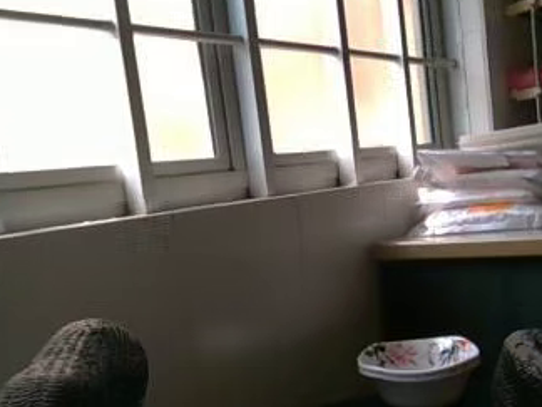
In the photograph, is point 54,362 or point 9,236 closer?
point 54,362

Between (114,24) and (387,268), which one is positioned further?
(387,268)

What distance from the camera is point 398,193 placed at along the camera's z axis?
3.106 feet

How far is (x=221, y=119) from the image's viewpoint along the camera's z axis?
2.750 feet

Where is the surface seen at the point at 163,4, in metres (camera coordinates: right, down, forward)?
(-0.121, -0.223, 0.789)

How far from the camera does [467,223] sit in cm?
88.0

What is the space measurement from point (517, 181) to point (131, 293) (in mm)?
521

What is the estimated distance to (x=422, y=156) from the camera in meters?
0.96

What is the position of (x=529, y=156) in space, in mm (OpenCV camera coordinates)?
(329, -59, 861)

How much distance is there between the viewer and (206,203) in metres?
0.79

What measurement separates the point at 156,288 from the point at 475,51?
818mm

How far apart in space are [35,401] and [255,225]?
668mm

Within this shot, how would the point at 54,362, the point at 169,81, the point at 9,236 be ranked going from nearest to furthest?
1. the point at 54,362
2. the point at 9,236
3. the point at 169,81

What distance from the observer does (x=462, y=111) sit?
4.027 feet

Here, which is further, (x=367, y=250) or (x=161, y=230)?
(x=367, y=250)

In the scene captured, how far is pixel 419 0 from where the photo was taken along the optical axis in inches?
46.30

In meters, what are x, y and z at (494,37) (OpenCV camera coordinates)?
(0.392, -0.288, 1.209)

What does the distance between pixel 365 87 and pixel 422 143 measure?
169 mm

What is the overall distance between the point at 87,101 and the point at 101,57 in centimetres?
4.8

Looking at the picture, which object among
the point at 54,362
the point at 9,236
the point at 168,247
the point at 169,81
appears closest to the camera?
the point at 54,362

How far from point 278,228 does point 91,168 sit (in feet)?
0.71

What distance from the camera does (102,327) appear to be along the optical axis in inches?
3.41

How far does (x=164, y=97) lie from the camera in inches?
30.84
